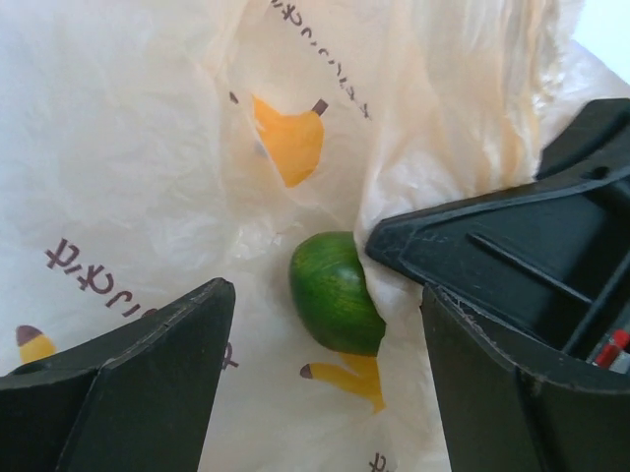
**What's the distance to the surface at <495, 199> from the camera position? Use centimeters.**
14 centimeters.

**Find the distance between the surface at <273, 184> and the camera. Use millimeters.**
201 millimeters.

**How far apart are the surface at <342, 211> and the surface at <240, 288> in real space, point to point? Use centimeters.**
7 centimeters.

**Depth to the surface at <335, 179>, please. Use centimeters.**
22 centimeters.

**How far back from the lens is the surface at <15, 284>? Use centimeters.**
15 centimeters.

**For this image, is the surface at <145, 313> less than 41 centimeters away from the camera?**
Yes.

